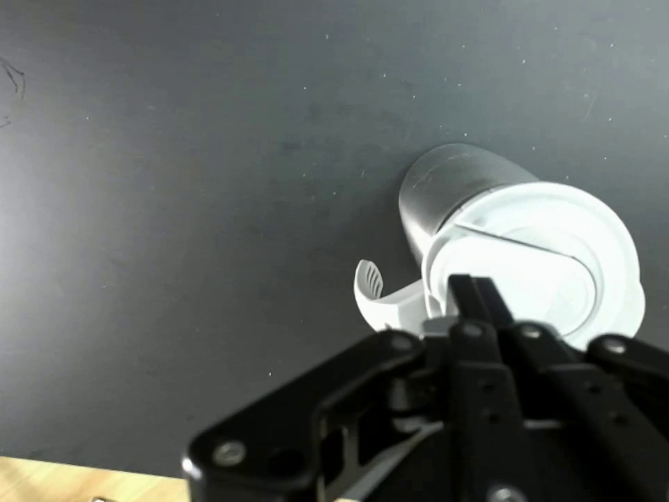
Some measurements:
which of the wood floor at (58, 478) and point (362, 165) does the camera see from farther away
The wood floor at (58, 478).

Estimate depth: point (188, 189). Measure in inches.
17.9 in.

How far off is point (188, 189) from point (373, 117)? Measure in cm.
17.0 cm.

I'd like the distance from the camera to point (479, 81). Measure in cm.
41.0 cm.

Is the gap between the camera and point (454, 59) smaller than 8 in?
No.

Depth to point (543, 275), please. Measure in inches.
7.8 in.

